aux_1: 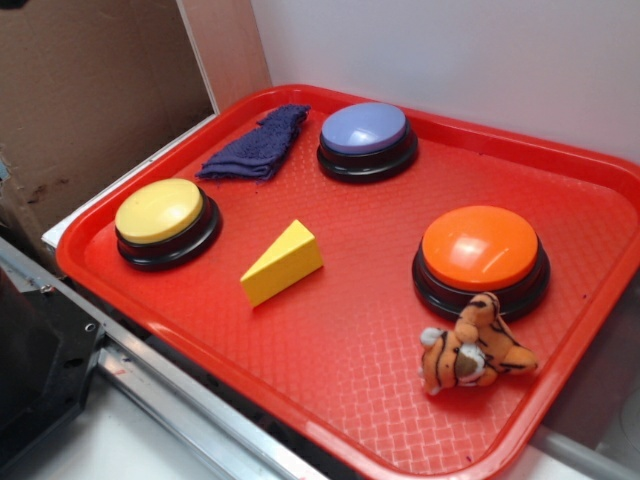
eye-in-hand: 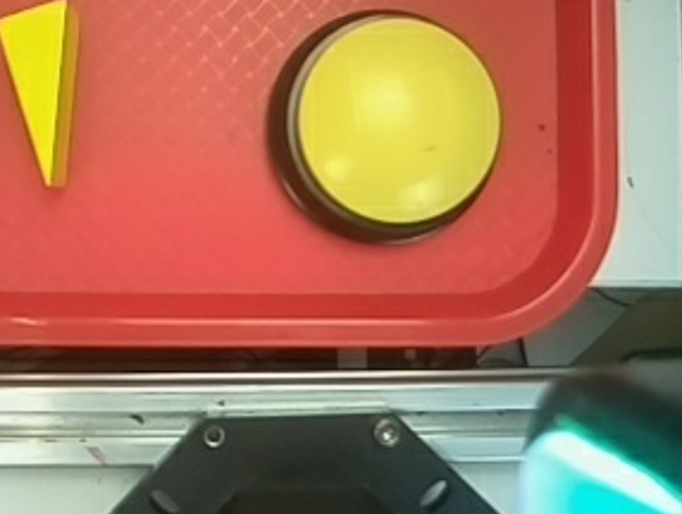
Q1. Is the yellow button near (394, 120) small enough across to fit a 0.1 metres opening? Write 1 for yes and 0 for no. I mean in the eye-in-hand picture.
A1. 1

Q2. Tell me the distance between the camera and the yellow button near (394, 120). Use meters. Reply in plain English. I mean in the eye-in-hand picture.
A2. Measured from the camera, the yellow button near (394, 120) is 0.262 metres away.

